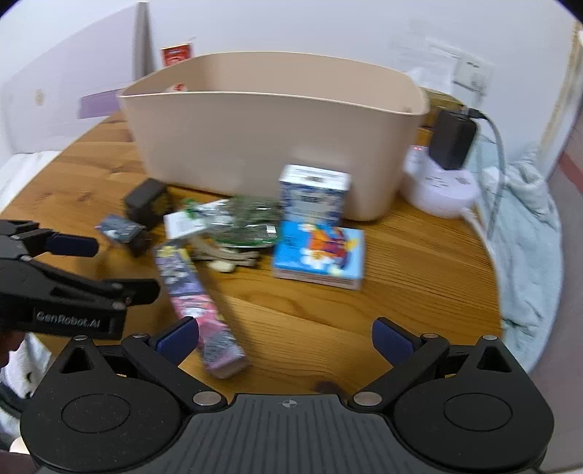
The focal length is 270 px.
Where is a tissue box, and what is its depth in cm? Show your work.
Pixel: (320, 254)
Edge pixels: (276, 246), (363, 261)
Size in pixels = sqrt((363 - 276)^2 + (261 - 246)^2) = 88 px
Actual size: about 6.8 cm
Distance = focal length * actual size / size in pixels = 270 * 6.8 / 88 = 20.9 cm
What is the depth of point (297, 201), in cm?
20.9
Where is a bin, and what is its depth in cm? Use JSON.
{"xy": [254, 112], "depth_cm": 17.8}
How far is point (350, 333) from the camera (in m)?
0.189
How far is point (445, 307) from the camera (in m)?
0.203
